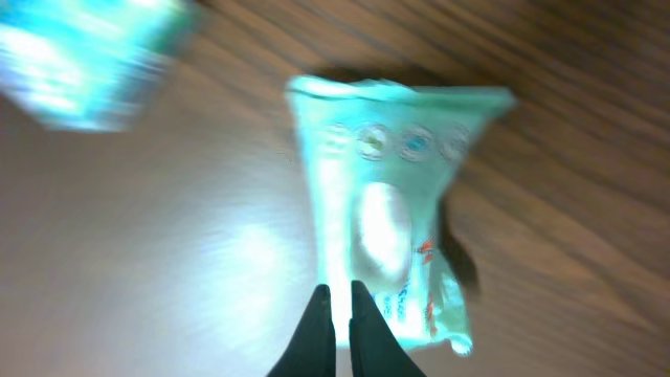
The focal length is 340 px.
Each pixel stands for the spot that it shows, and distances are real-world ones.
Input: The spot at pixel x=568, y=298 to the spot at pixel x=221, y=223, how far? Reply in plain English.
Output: Measured in 3D, the distance from the spot at pixel x=568, y=298 to the spot at pixel x=221, y=223 is 178 mm.
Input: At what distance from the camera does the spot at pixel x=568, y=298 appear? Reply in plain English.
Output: In camera coordinates, the spot at pixel x=568, y=298 has a depth of 164 mm.
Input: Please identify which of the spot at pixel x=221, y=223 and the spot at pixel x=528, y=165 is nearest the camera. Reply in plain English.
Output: In this photo, of the spot at pixel x=221, y=223 and the spot at pixel x=528, y=165, the one closer to the camera is the spot at pixel x=528, y=165.
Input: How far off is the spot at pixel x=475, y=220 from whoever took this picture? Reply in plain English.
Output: The photo places the spot at pixel x=475, y=220 at a depth of 162 mm.
